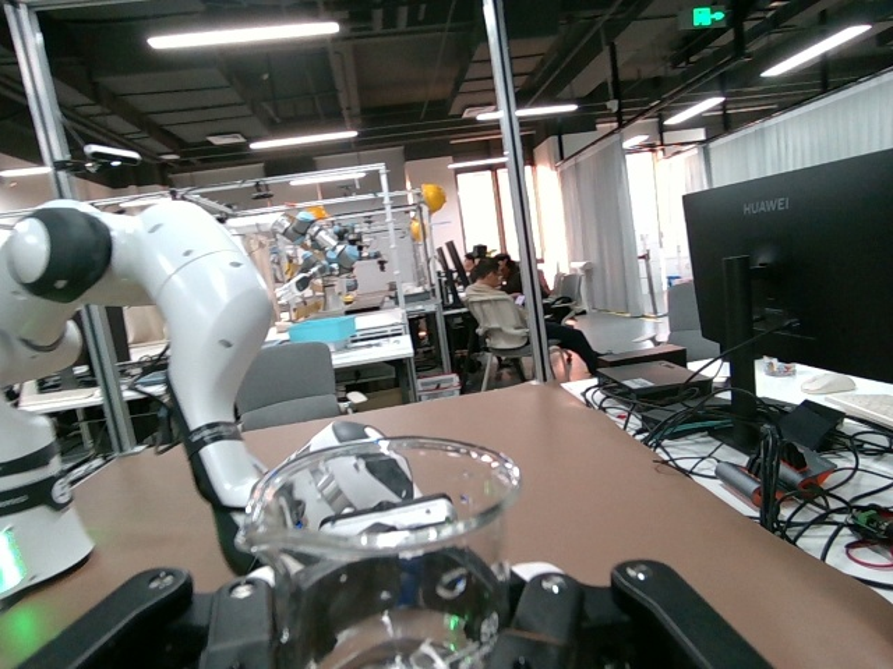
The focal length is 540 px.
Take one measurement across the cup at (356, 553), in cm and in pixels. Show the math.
Real span ≈ 5.1 cm
Opposite edges: (253, 553), (503, 553)
Span in the image = 503 − 253 = 250 px
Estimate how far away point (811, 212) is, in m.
0.803
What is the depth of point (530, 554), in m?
0.686
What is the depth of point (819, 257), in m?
0.808
